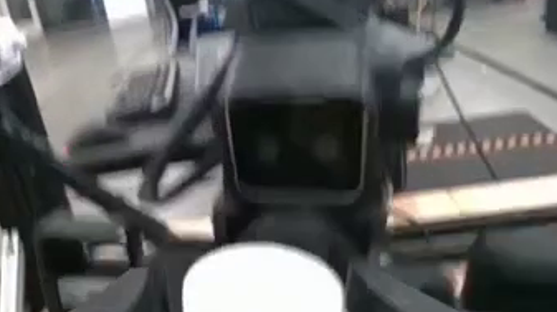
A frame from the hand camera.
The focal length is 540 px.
distance from camera to the spot at pixel (x=261, y=202) (inches):
7.5
the spot at pixel (x=471, y=225) depth (from camera) (inches):
26.5
sensor-to-spot at pixel (x=511, y=60) distance (inches):
164.6
the spot at pixel (x=341, y=260) camera distance (inches):
7.1
